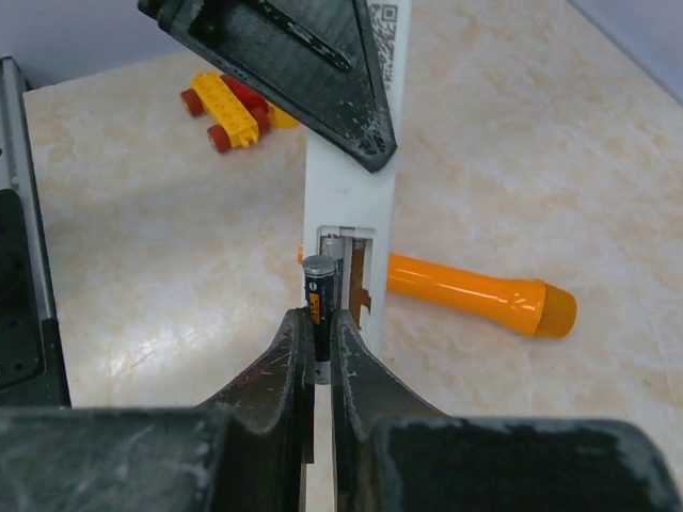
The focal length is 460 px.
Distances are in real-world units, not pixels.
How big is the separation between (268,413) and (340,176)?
0.12m

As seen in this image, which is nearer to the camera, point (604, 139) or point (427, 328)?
point (427, 328)

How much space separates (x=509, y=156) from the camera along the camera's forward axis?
1.634 feet

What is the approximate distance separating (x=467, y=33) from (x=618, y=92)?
0.20 metres

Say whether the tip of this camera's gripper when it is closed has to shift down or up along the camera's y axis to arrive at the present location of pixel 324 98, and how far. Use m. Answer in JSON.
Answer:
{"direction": "up", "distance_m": 0.075}

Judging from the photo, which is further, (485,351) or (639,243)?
(639,243)

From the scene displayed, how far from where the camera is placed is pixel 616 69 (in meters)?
0.57

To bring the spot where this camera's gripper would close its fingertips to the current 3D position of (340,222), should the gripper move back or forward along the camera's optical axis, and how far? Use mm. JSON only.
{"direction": "forward", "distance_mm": 33}

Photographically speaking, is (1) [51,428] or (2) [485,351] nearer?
(1) [51,428]

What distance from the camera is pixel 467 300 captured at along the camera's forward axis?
1.251 ft

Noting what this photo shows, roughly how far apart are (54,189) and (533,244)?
18.72 inches

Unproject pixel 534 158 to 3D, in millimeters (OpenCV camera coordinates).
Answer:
(207, -105, 497)

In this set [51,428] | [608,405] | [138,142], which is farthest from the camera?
[138,142]

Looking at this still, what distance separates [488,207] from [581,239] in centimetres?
9.3

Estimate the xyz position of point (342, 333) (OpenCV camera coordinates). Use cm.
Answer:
(0.0, 2.0, 12.0)

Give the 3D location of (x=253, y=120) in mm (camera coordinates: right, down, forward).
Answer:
(-90, -139, 472)

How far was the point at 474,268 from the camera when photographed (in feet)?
1.41

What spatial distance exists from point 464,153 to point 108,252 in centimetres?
37.3

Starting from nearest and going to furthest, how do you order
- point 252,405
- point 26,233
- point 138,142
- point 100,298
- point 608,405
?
point 252,405
point 608,405
point 100,298
point 26,233
point 138,142

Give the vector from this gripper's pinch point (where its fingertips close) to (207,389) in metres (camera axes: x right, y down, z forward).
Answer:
(-0.102, 0.086, 0.219)

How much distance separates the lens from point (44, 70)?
0.57m

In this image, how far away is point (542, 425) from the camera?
0.03 meters

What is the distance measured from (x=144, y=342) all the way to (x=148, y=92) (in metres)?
0.30

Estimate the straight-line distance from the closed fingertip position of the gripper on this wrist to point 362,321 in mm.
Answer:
50

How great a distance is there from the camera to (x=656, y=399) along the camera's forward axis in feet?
1.24

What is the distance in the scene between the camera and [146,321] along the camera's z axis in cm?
39.4

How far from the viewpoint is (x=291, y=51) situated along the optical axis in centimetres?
15.3
